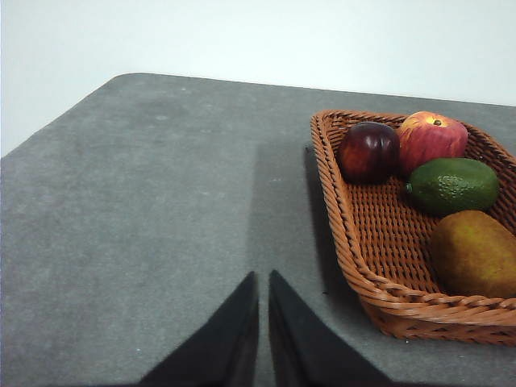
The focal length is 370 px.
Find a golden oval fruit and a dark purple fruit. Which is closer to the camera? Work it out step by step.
Golden oval fruit: pixel (476, 254), depth ≈ 24.7 cm
Dark purple fruit: pixel (368, 150), depth ≈ 36.2 cm
Comparison: 24.7 < 36.2
Answer: golden oval fruit
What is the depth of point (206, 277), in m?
0.276
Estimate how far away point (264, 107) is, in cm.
60.2
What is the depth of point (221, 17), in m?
0.644
